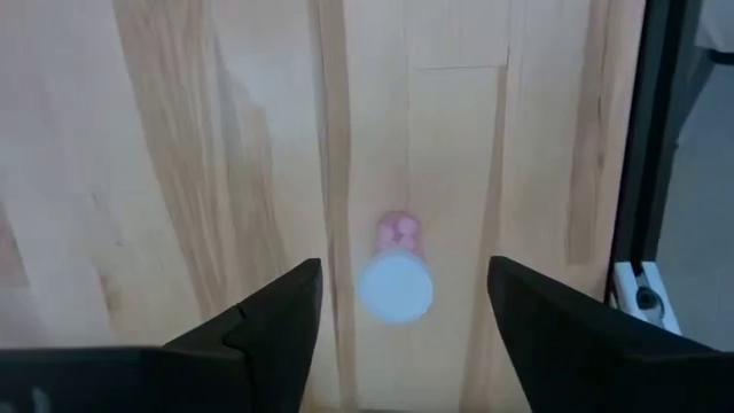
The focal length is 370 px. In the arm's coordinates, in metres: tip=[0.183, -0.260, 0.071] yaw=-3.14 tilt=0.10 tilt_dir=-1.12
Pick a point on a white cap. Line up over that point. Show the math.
White cap: at (395, 281)
Spot straight below the gripper: (403, 253)
Gap right in the picture ≈ -0.002 m
Gap up in the picture ≈ -0.010 m
Picture right, in the arm's axes = (cos(yaw), sin(yaw)) = (cos(-3.14), sin(-3.14)) = (-1.000, -0.002)
Picture up, in the arm's axes = (-sin(yaw), cos(yaw)) = (0.002, -1.000)
Move = gap right * picture right + gap up * picture up = -0.002 * (-1.000, -0.002) + (-0.010) * (0.002, -1.000) = (0.002, 0.010) m
Goal = tip + move = (0.183, -0.260) + (0.002, 0.010) = (0.185, -0.250) m
Length of the move = sqrt(0.002^2 + 0.010^2) = 0.010 m
Already lined up (within 0.02 m)? 0.010 < 0.02, so yes
